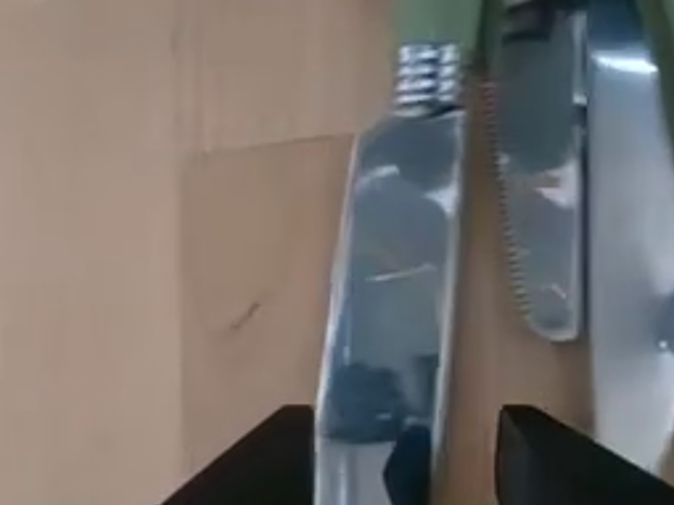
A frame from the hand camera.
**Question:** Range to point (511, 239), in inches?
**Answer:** About 4.6 inches

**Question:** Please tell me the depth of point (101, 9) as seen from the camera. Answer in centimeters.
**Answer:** About 14.6 centimeters

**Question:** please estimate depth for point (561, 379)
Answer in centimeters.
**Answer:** About 11.3 centimeters

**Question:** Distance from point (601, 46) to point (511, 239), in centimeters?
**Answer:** About 3.0 centimeters

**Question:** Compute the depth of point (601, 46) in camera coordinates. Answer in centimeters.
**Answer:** About 12.1 centimeters

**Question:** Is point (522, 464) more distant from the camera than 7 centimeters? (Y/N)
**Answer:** Y

